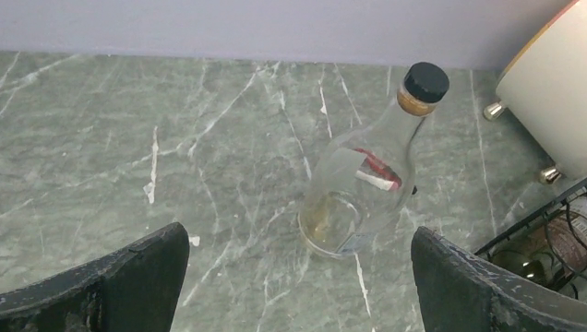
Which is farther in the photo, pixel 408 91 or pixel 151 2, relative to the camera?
pixel 151 2

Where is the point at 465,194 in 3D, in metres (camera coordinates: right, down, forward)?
(0.235, 0.038, 0.528)

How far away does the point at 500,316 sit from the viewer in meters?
0.075

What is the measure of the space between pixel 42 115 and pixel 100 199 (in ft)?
0.438

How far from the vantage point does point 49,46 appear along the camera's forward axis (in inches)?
20.96

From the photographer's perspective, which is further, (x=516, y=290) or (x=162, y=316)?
(x=162, y=316)

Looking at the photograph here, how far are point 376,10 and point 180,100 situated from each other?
0.290 meters

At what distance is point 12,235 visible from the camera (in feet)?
1.334

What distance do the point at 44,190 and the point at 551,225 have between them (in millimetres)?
564

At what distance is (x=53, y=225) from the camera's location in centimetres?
41.9

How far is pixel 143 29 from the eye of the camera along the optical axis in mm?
529

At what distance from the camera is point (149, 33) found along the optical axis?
537 mm

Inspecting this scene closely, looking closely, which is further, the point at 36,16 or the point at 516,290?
the point at 36,16

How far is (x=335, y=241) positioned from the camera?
0.408 meters

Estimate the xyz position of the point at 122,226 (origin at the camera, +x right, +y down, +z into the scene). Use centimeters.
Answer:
(-18.1, 6.5, 42.9)

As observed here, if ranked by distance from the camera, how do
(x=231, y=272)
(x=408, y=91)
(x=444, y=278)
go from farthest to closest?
(x=231, y=272)
(x=408, y=91)
(x=444, y=278)

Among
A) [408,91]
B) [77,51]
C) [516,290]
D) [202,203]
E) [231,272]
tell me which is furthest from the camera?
[77,51]

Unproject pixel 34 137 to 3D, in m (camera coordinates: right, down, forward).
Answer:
(-0.293, -0.031, 0.466)

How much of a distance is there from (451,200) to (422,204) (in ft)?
0.150

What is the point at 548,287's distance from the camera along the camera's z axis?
1.330 ft

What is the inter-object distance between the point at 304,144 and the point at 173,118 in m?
0.167

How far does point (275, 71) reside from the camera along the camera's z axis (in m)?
0.582

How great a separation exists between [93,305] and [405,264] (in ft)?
1.391
